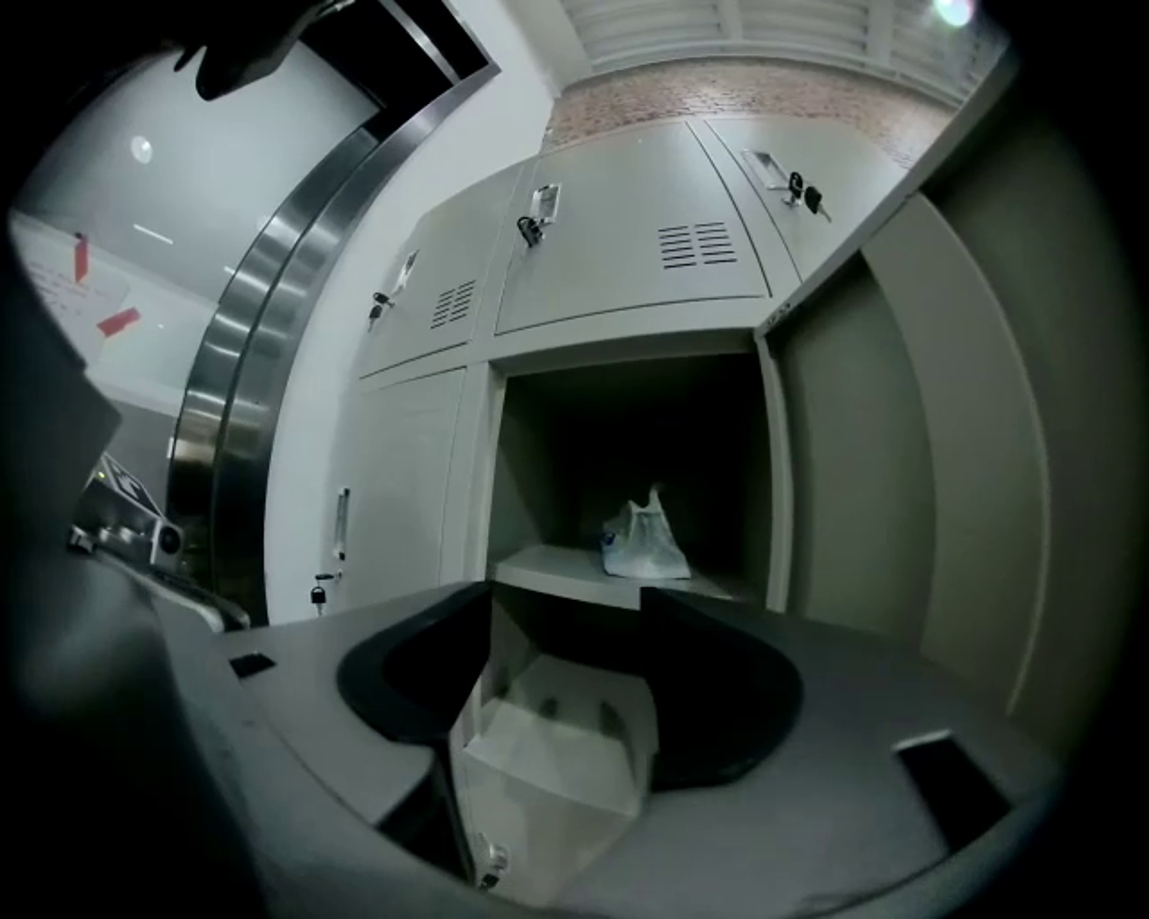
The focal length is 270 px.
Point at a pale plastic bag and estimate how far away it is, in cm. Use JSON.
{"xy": [643, 537], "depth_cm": 27.2}
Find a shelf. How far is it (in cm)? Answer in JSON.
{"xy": [541, 573], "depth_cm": 25.8}
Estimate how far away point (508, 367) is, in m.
0.265
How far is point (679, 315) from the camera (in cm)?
19.7
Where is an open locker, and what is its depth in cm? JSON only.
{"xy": [629, 343], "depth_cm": 21.6}
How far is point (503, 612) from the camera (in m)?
0.300
